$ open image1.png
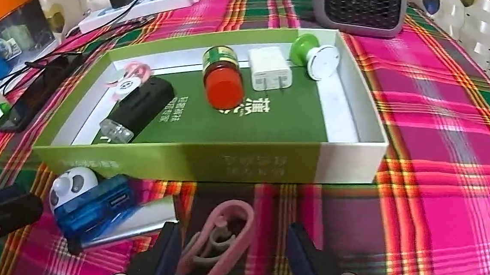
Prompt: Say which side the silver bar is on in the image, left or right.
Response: left

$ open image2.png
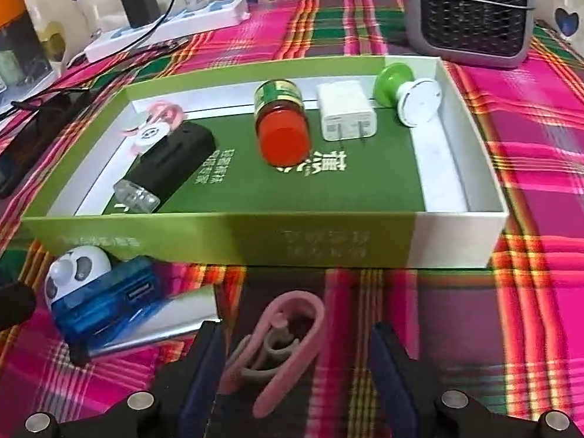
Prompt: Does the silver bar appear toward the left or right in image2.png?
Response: left

